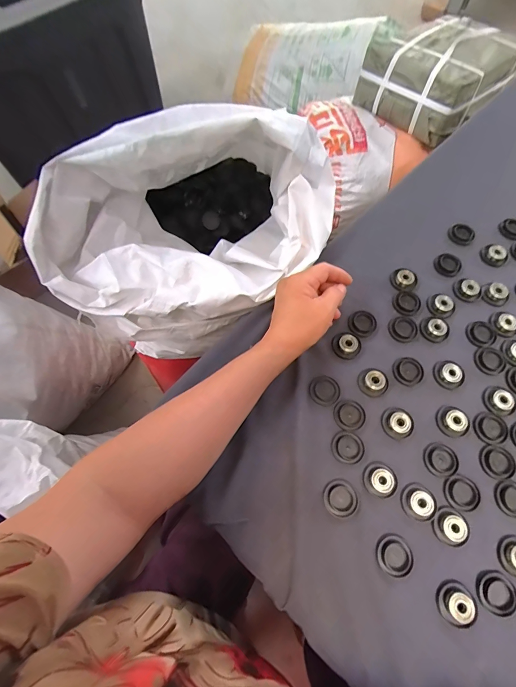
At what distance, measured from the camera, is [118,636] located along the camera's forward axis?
24.0 centimetres

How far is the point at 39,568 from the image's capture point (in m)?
0.217

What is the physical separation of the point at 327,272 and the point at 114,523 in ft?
1.013

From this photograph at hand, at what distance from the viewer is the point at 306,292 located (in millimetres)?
356

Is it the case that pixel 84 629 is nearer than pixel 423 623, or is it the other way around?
pixel 84 629

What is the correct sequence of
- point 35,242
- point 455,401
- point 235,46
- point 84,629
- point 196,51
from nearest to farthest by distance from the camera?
point 84,629, point 455,401, point 35,242, point 196,51, point 235,46

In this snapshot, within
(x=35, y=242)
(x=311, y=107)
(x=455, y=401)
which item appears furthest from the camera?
(x=311, y=107)

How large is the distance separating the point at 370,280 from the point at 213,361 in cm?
22.7

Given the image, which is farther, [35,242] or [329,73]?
[329,73]

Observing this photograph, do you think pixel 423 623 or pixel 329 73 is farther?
pixel 329 73

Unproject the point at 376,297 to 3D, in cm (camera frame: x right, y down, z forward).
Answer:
(14.9, -5.8, 42.9)

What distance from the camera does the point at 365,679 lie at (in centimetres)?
28.5

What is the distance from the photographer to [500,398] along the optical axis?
0.370 metres

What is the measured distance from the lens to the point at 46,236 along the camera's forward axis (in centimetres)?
44.1

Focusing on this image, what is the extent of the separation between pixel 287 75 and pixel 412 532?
1.238 meters

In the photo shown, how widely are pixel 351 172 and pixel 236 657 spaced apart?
2.834ft

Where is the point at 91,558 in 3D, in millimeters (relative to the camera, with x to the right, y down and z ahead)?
(-128, 165, 261)

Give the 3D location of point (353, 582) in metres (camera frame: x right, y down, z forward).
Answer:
(0.088, 0.220, 0.313)

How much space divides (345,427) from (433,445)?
0.091 meters

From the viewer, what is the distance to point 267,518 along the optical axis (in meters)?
0.330

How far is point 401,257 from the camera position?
0.465 meters

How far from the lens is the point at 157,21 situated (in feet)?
3.436

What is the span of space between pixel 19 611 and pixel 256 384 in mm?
231
